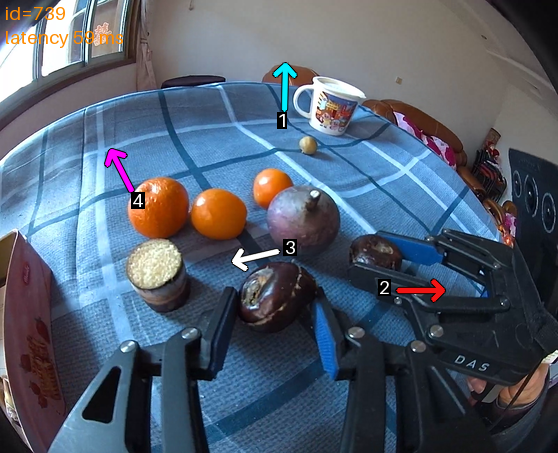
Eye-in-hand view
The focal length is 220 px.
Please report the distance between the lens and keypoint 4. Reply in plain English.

Maybe 197 mm.

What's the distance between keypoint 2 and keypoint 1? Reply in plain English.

Around 1566 mm, point to point.

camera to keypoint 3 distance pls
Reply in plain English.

Approximately 144 mm.

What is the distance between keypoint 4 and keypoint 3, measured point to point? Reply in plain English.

Looks like 226 mm.

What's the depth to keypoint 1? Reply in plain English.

Maybe 1104 mm.

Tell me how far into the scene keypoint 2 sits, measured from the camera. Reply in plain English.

Somewhere near 157 mm.

